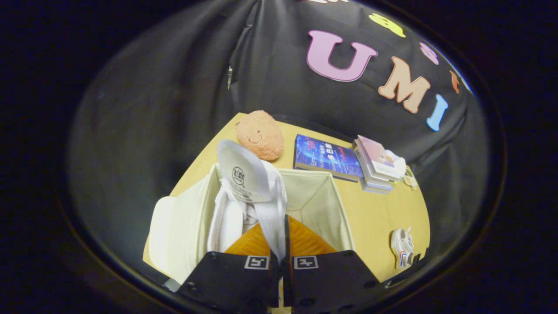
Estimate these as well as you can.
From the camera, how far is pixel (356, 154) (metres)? About 0.549 metres
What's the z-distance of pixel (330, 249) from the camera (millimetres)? About 80 millimetres
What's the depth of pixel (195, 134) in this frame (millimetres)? About 623 millimetres
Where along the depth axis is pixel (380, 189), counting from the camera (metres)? About 0.454 metres
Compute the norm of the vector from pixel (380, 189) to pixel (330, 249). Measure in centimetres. About 51.6 centimetres
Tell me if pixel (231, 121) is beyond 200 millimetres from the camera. Yes
